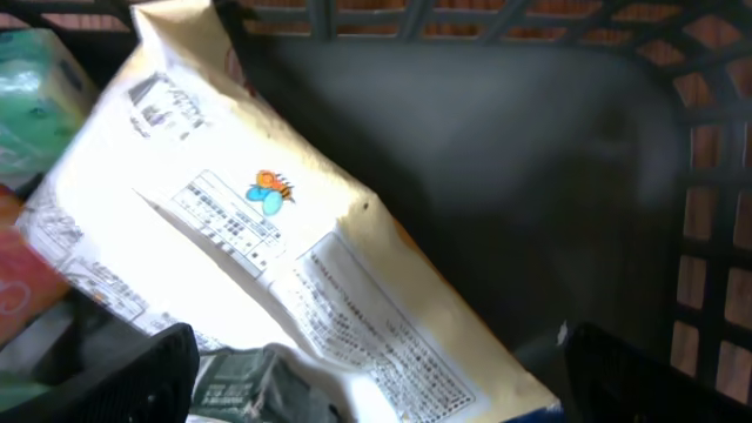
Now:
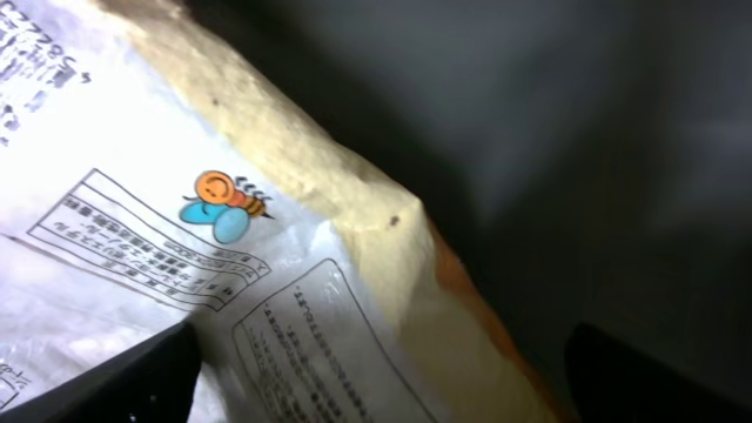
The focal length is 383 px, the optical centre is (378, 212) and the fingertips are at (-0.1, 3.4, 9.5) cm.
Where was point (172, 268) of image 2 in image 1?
[235, 230]
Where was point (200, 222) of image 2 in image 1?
[256, 199]
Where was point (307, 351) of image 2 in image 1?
[324, 288]
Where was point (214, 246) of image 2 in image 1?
[262, 216]
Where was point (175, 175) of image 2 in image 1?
[246, 171]
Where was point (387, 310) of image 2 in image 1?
[372, 262]
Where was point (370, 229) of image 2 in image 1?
[354, 210]
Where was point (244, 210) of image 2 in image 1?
[280, 193]
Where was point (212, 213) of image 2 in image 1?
[263, 193]
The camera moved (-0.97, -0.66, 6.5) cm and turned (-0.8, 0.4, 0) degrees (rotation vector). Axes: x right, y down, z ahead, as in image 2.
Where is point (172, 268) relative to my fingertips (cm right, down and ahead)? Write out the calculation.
Same point in image 1: (235, 230)
Lens distortion: small
With the camera's turn undone = (235, 230) rotated by (0.8, -0.4, 0) degrees = (232, 225)
Disparity in x = 232 - 172 = 60 px
Pixels from centre = 232 - 378 = -146 px
Depth = (focal length * move right - pixels from centre * move ahead) / disparity = (383 * (-0.97) - (-146) * 6.5) / 60 = (-371.51 - (-949)) / 60 = 577.49 / 60 = 9.6 cm
Right of the camera = (x - centre x) * depth / focal length = (172 - 378) * 9.6 / 383 = -5.2 cm
Down from the camera = (y - centre y) * depth / focal length = (268 - 212) * 9.6 / 383 = 1.4 cm
From the fingertips = (right, down, depth) - fingertips = (-5.2, 1.4, 9.6) - (-0.1, 3.4, 9.5) = (-5.1, -2.0, 0.1) cm
Between the fingers? no
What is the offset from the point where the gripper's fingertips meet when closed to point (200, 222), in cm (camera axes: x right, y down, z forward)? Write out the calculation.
Same point in image 1: (256, 199)
Lens distortion: small
With the camera's turn undone = (256, 199) rotated by (0.8, -0.4, 0) degrees = (253, 194)
Disparity in x = 253 - 200 = 53 px
Pixels from centre = 253 - 378 = -125 px
Depth = (focal length * move right - pixels from centre * move ahead) / disparity = (383 * (-0.97) - (-125) * 6.5) / 53 = (-371.51 - (-812.5)) / 53 = 440.99 / 53 = 8.3 cm
Right of the camera = (x - centre x) * depth / focal length = (200 - 378) * 8.3 / 383 = -3.9 cm
Down from the camera = (y - centre y) * depth / focal length = (222 - 212) * 8.3 / 383 = 0.2 cm
From the fingertips = (right, down, depth) - fingertips = (-3.9, 0.2, 8.3) - (-0.1, 3.4, 9.5) = (-3.8, -3.2, -1.2) cm
Between the fingers? no
